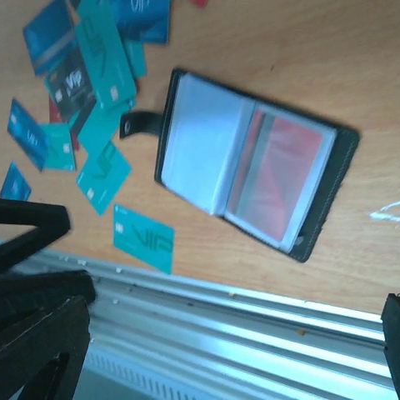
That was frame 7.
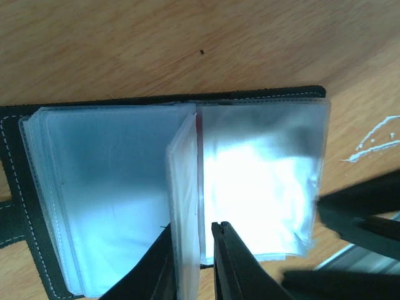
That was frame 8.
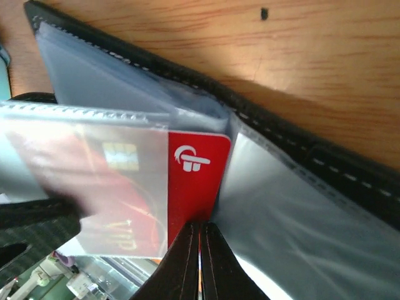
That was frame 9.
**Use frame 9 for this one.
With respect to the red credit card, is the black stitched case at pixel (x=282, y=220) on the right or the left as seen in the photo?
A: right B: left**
A

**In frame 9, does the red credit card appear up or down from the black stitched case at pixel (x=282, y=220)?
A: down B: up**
B

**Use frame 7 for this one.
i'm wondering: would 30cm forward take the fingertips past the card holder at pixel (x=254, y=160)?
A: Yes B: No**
A

